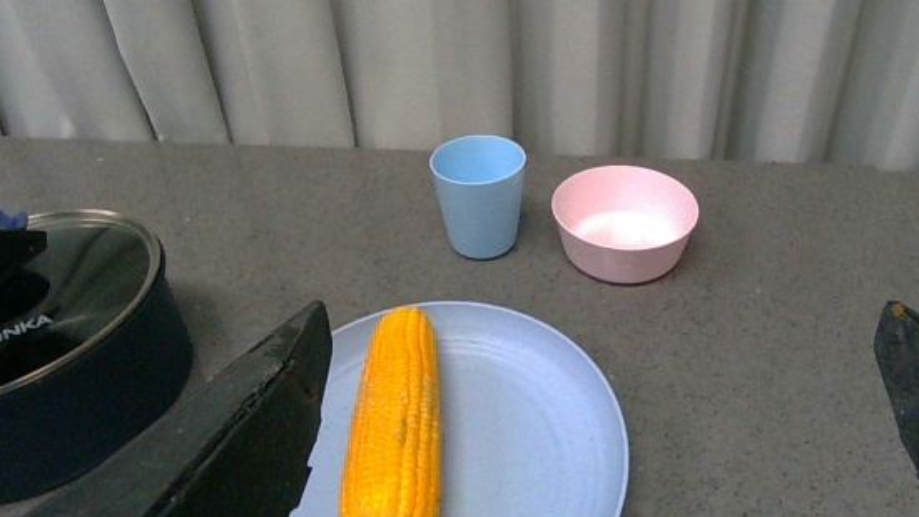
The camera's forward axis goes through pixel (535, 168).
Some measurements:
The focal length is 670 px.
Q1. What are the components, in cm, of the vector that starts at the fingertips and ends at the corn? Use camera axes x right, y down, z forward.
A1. (-8.0, 13.4, 23.3)

